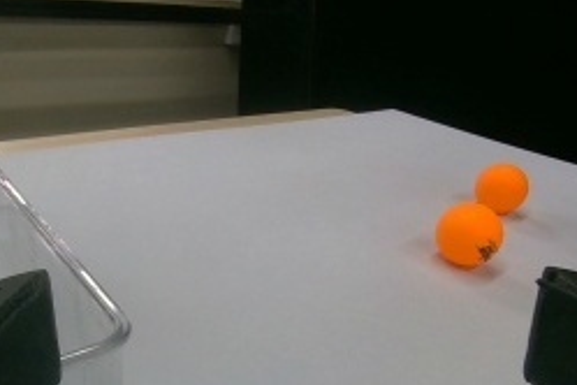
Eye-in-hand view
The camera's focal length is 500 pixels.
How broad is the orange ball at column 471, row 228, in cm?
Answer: 4 centimetres
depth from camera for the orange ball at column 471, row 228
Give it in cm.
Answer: 30 centimetres
